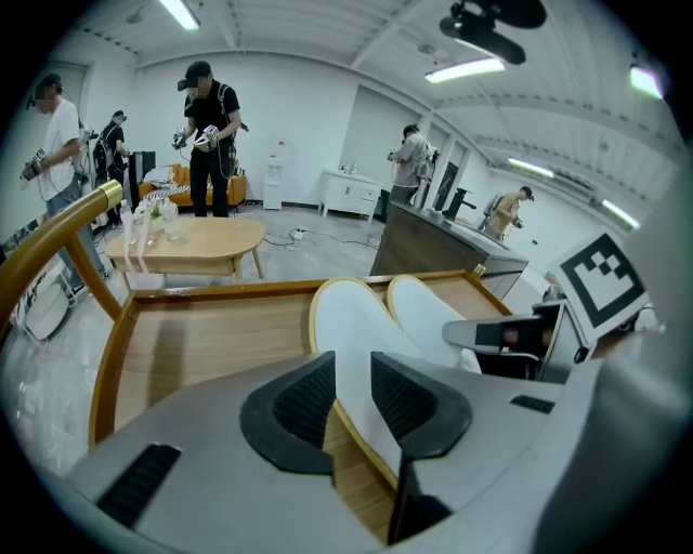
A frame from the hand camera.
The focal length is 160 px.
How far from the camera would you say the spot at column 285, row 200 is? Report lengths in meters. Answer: 2.69 m
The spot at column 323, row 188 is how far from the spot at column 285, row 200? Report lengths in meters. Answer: 0.72 m
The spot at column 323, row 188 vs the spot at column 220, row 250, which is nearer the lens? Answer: the spot at column 220, row 250
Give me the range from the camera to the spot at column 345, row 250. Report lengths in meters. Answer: 1.85 m
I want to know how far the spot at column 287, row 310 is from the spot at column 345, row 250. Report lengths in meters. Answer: 1.70 m
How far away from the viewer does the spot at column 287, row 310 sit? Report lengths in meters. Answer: 0.19 m
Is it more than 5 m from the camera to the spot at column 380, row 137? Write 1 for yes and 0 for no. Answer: 0
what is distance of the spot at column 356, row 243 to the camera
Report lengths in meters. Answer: 2.06 m
